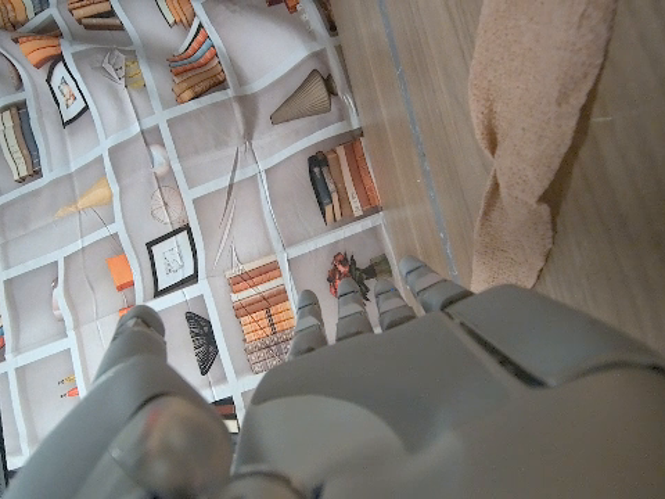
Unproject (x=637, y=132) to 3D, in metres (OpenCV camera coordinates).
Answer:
(0.095, -0.034, 0.109)

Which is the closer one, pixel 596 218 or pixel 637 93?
pixel 637 93

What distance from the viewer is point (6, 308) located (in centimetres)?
58.0

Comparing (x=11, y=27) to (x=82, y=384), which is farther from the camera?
(x=11, y=27)

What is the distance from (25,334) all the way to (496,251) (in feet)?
2.753

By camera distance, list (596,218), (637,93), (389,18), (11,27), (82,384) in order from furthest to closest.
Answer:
(11,27) > (82,384) > (389,18) > (596,218) > (637,93)

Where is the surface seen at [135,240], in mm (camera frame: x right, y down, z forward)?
(-394, -17, 577)

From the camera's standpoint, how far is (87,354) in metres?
0.564

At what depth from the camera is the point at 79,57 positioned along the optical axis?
1.929ft

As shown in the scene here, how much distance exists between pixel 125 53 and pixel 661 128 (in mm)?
795

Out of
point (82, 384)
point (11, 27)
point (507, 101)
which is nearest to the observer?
point (507, 101)

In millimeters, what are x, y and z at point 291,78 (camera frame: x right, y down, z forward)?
(-82, -303, 598)

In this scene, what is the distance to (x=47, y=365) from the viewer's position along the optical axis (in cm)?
56.6

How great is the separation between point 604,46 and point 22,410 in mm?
919

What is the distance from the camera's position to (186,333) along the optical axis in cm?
56.2

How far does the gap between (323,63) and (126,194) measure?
44.8 cm

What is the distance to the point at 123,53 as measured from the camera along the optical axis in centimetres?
59.9

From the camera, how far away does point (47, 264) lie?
0.585 m

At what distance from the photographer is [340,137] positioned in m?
0.581

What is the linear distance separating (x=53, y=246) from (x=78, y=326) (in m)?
0.166

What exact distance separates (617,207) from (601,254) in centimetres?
2.0

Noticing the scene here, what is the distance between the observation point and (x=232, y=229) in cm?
57.8

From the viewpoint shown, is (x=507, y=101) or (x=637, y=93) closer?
(x=637, y=93)
